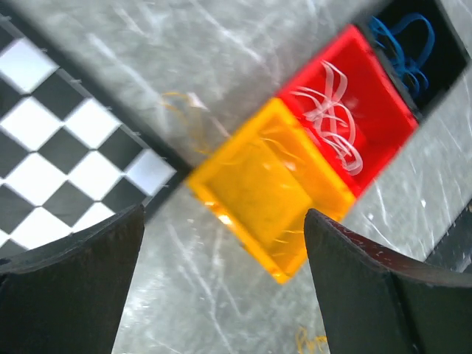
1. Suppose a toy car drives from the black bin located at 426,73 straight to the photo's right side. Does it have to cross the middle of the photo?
No
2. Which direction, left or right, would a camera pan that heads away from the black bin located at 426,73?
Left
